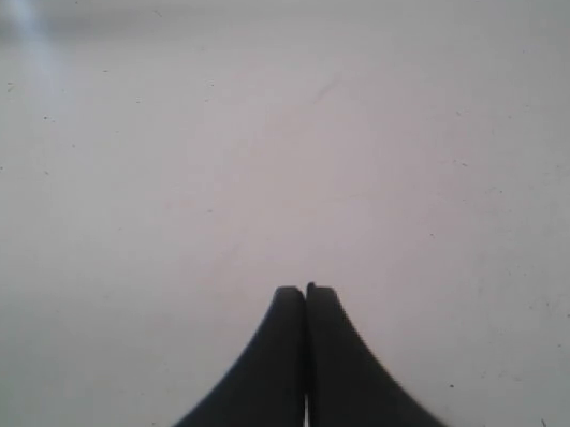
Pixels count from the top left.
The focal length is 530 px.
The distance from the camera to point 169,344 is 268 millimeters.
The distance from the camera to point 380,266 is 298 millimeters.
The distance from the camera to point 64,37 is 518 millimeters.
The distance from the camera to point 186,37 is 515 millimeters.
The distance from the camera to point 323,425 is 69 millimeters.
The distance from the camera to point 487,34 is 503 millimeters.
